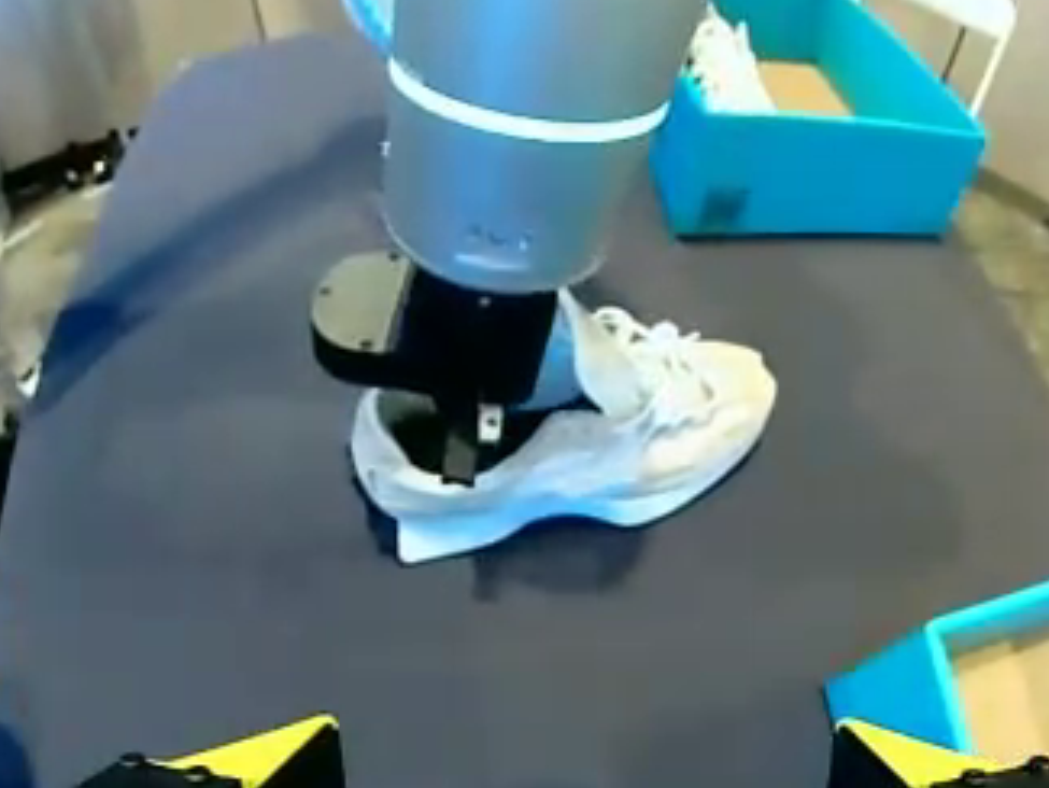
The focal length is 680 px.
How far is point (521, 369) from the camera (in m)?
0.310
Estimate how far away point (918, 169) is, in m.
0.542
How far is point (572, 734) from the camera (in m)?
0.398
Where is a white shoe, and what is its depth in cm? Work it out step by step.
Position in the image: (685, 402)
Opposite edges: (396, 516), (730, 346)
Apparent size = sqrt((730 - 396)^2 + (516 - 346)^2) = 375 px
True size ≈ 24.8 cm
Depth = focal length * true size / apparent size = 680 * 24.8 / 375 = 45.0 cm
